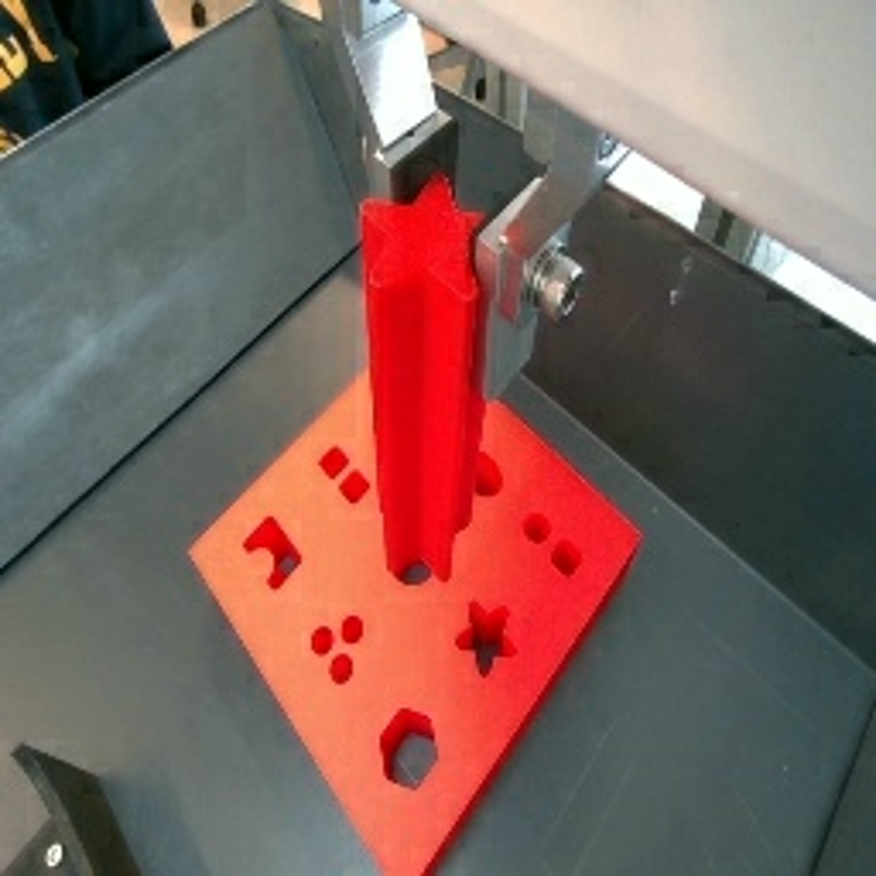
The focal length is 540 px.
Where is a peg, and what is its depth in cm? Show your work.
Pixel: (419, 398)
Opposite edges: (370, 379), (479, 374)
Size in pixels = sqrt((479 - 370)^2 + (379 - 374)^2) = 109 px
True size ≈ 2.8 cm
Distance = focal length * true size / size in pixels = 540 * 2.8 / 109 = 13.9 cm
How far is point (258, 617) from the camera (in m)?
0.361
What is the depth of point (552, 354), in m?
0.471
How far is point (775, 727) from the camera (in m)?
0.358
